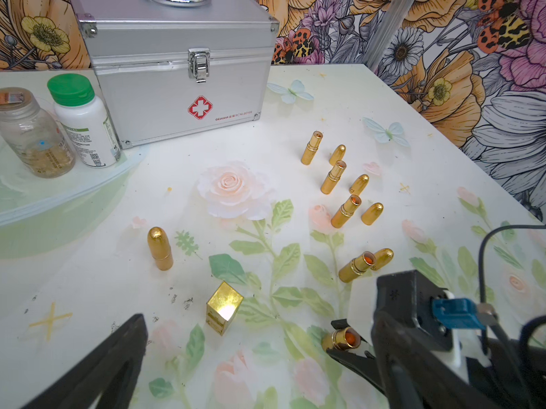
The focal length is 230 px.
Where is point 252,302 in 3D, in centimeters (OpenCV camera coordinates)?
(-2.5, 10.7, 27.2)

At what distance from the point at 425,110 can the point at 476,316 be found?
739mm

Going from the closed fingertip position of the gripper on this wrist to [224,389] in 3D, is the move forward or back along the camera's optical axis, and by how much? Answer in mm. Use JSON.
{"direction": "forward", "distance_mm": 127}

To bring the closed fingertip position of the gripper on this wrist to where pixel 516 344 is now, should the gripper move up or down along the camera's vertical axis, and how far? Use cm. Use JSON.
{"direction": "down", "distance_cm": 4.0}

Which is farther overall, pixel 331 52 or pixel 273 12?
pixel 331 52

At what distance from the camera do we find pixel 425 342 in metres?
0.121

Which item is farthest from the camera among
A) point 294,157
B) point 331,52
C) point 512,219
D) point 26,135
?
point 331,52

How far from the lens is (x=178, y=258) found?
0.917ft

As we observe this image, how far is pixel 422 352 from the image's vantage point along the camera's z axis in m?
0.077

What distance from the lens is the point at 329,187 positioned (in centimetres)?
38.4

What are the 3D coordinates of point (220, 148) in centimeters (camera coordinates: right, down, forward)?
(-9.2, -9.2, 39.6)

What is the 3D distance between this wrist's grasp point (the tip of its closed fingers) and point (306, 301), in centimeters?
20.7

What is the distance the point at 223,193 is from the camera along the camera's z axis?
34.6 cm

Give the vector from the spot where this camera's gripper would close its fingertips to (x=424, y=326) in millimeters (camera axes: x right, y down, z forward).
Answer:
(80, 9, 24)

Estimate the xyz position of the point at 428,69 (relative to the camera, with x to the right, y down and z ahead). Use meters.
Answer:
(0.435, -0.357, 0.655)

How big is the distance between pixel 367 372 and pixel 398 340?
14.1cm

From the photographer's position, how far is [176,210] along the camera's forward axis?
31.3 centimetres

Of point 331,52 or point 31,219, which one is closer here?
point 31,219

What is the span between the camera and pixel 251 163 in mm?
394

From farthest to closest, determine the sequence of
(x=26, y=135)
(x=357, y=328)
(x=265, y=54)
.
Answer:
(x=265, y=54)
(x=26, y=135)
(x=357, y=328)

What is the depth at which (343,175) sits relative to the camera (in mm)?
431

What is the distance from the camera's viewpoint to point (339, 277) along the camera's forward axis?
31.6 cm

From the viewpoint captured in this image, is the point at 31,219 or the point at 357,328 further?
the point at 31,219

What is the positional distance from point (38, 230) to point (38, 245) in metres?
0.019

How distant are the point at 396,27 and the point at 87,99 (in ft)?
2.734

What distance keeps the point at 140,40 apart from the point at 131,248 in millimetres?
231

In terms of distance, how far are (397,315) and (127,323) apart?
126mm
